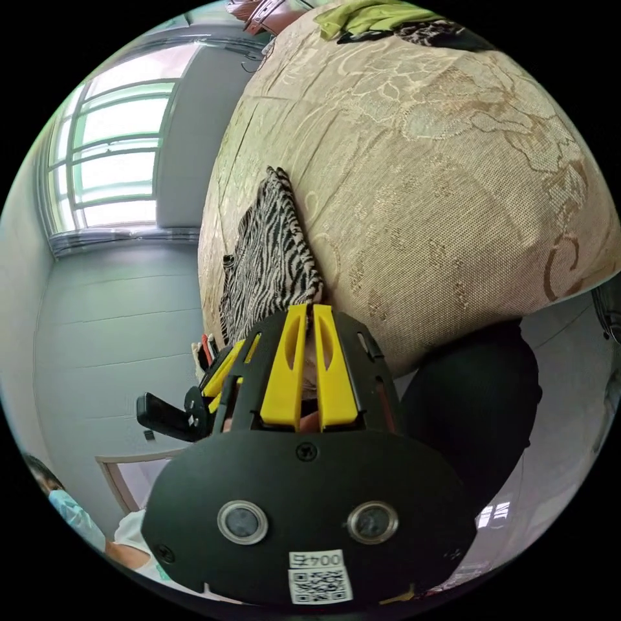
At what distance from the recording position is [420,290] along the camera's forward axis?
149 millimetres

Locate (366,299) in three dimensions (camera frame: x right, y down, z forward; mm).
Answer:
(60, -17, 197)

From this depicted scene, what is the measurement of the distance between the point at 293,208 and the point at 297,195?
3.6 cm

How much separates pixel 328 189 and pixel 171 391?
2595mm

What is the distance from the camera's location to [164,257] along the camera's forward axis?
234.9 cm

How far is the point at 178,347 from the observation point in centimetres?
200.5

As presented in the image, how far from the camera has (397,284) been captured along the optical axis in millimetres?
166

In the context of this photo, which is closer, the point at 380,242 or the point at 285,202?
the point at 380,242

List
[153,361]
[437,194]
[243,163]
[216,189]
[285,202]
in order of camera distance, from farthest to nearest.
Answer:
[153,361] > [216,189] > [243,163] > [285,202] > [437,194]

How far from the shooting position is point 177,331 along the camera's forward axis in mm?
2077

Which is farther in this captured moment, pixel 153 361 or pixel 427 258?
pixel 153 361

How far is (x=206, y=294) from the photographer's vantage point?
4.563ft

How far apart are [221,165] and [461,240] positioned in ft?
4.883

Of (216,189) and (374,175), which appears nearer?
(374,175)

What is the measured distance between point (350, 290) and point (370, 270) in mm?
38

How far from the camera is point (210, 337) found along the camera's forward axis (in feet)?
4.112

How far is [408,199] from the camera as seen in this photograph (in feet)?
0.457

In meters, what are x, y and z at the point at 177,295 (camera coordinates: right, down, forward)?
(-2.043, -0.274, 2.270)

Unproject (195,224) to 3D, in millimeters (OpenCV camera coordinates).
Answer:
(-1970, -1501, 2421)

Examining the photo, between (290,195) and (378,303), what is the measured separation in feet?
0.872

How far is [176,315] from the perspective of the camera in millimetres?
2152

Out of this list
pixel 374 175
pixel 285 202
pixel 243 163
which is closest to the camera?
pixel 374 175

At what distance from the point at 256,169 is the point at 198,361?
1.224 metres
